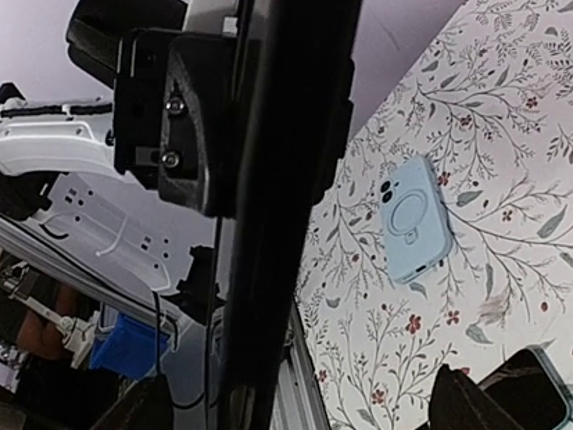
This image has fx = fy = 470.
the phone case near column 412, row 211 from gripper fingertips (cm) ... 42.2
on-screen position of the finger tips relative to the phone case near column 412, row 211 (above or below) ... below
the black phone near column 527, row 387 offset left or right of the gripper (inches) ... 6.5 right
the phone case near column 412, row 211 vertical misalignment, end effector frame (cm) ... 17.6 down
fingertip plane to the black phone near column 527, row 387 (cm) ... 12.2
